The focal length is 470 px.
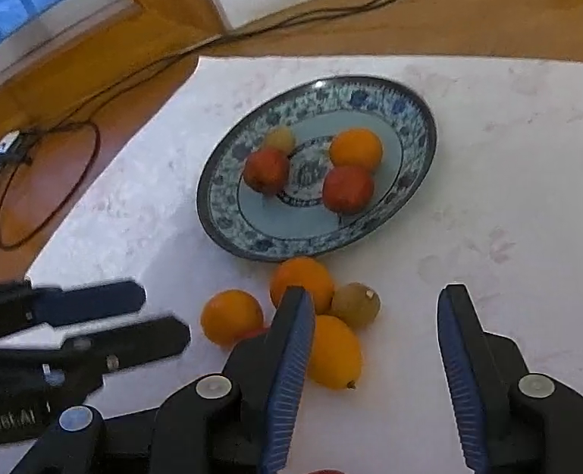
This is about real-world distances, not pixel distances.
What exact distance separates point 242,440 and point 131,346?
0.111 metres

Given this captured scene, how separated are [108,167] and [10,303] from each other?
0.293m

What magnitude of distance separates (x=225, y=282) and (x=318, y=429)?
0.119 m

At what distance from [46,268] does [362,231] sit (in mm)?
306

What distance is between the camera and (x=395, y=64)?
0.388 m

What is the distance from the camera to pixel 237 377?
0.089m

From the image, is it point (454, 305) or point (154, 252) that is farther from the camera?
point (154, 252)

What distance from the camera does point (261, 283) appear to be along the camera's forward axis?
0.293m

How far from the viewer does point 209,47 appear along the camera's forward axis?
0.579 m

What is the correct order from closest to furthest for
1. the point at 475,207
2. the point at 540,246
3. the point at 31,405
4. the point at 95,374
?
the point at 31,405 < the point at 95,374 < the point at 540,246 < the point at 475,207

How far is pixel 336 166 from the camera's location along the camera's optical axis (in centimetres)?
29.6

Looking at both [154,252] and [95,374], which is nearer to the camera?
[95,374]

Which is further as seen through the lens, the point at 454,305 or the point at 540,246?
the point at 540,246

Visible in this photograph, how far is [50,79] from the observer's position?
62.6 cm

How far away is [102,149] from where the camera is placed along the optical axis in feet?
1.688

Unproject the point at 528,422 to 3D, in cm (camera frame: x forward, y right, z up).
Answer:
(7.0, 3.9, -3.4)

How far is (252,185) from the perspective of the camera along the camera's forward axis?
1.062ft

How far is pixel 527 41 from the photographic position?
347 mm

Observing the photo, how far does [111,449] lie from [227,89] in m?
0.437

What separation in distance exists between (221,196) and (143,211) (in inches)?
3.45

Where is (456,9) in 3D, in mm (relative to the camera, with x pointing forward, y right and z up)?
(419, 165, 233)

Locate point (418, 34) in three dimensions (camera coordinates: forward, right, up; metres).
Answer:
(0.416, 0.120, 0.198)

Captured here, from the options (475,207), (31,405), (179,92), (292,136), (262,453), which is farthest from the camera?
(179,92)
